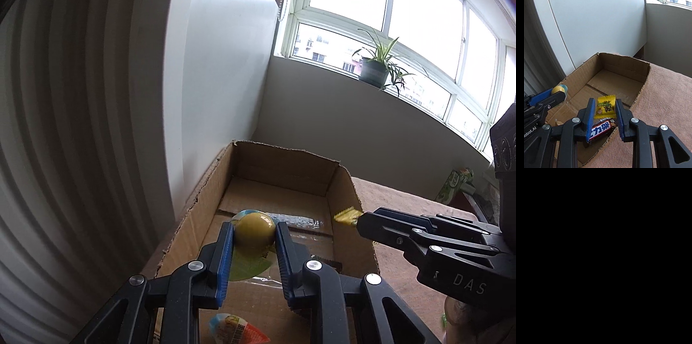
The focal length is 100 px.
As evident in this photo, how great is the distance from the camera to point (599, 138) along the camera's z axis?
0.173 metres

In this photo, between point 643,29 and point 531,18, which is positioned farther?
point 643,29

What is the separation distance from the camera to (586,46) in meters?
0.297

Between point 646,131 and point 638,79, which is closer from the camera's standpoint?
point 646,131

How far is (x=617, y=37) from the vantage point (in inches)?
15.91

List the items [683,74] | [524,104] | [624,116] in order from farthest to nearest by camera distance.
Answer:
[683,74]
[524,104]
[624,116]

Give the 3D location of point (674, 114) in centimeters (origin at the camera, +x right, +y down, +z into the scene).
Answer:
(15.1, 7.3, 17.9)

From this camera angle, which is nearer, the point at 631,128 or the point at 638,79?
the point at 631,128

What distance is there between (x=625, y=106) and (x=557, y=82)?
0.321 m

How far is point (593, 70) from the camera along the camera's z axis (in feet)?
0.955

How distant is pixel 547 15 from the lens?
15.5 cm

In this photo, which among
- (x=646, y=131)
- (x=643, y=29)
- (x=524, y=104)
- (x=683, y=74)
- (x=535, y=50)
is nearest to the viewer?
(x=646, y=131)

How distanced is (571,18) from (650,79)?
0.280m

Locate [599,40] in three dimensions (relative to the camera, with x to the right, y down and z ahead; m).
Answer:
(-0.031, -0.156, 0.330)

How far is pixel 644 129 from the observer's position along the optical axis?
69 millimetres

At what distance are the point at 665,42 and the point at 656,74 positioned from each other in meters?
0.501

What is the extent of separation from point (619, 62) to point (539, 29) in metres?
0.236

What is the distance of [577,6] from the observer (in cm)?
20.6

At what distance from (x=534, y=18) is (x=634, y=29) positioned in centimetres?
50.8

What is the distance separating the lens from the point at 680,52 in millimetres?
549

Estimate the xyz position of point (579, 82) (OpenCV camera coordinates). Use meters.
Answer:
(-0.079, -0.003, 0.266)

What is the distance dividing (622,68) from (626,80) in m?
0.037

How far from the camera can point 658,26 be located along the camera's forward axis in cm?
54.0
